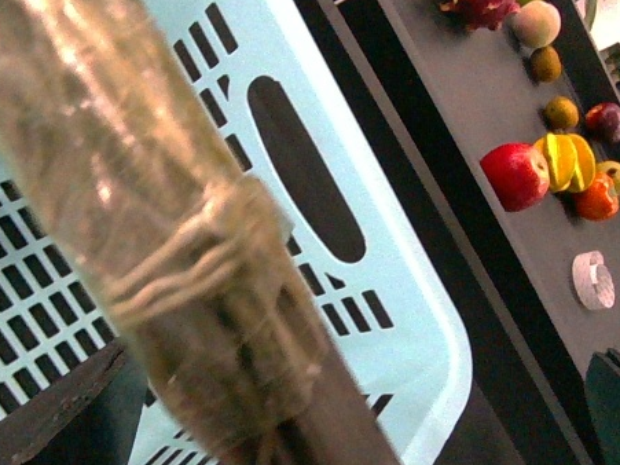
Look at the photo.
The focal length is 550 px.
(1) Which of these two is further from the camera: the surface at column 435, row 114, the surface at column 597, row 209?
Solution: The surface at column 597, row 209
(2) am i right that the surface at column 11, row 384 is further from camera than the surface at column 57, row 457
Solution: Yes
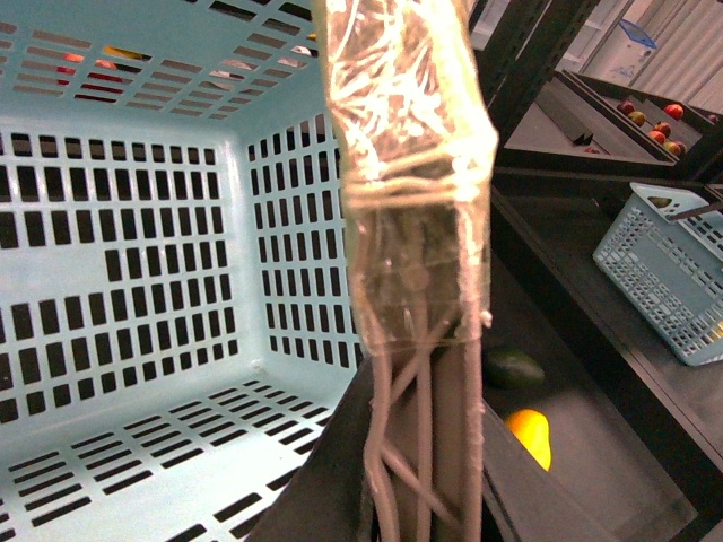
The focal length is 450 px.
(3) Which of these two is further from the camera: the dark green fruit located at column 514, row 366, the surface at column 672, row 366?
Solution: The surface at column 672, row 366
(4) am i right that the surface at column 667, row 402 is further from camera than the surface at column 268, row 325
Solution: Yes
